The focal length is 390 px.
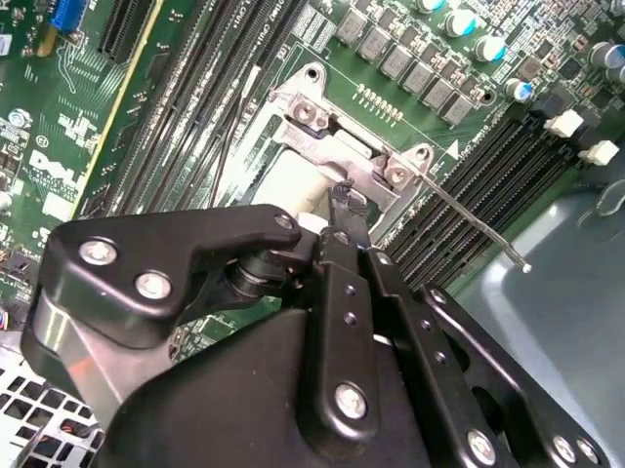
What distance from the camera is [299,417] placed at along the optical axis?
0.065 metres

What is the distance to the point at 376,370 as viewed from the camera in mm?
74

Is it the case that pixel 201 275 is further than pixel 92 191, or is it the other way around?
pixel 92 191

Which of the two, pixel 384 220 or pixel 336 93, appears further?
pixel 384 220

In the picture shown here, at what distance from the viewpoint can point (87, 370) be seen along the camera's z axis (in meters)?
0.065

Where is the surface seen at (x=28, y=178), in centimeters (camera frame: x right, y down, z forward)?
(-12.8, -2.4, 17.4)

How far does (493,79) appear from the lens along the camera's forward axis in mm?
149

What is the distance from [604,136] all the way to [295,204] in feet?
0.400

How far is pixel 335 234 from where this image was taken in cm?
12.9

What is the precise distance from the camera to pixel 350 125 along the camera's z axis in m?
0.153

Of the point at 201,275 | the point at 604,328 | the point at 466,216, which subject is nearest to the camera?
the point at 201,275

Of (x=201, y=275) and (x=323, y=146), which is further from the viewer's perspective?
(x=323, y=146)

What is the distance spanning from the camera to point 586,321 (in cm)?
13.6

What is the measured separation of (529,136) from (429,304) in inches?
3.51

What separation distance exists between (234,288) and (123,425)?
60 mm

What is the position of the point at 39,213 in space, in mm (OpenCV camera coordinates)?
(-129, -9, 182)

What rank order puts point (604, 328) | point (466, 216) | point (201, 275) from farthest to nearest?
point (466, 216), point (604, 328), point (201, 275)

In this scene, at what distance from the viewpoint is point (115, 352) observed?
6.7cm

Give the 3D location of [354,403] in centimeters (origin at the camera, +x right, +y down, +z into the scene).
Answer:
(0.7, 2.9, 6.5)

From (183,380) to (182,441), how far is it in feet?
0.034

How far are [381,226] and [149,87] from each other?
4.39 inches

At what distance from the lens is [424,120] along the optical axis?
0.515ft

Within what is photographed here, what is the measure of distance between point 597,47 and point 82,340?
0.186 m
